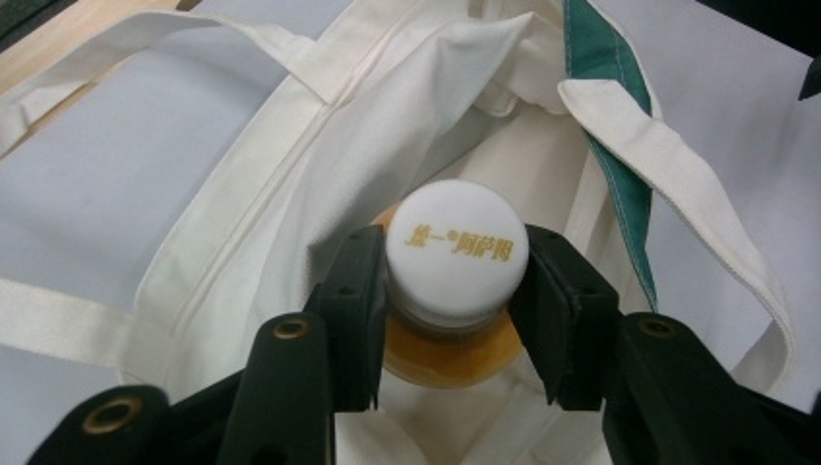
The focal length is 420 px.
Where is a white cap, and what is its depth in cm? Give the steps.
Position in the image: (457, 235)
Opposite edges: (457, 181), (457, 328)
Apparent span = 328 - 181 = 147 px
Real span ~ 3.2 cm
Depth = focal length * real span / apparent span = 420 * 3.2 / 147 = 9.1 cm
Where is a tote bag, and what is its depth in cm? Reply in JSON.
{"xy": [436, 90], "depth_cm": 20.0}
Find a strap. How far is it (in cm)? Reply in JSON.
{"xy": [645, 144], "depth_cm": 17.4}
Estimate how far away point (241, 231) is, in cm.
22.7
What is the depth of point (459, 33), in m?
0.20
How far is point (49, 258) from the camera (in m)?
0.24
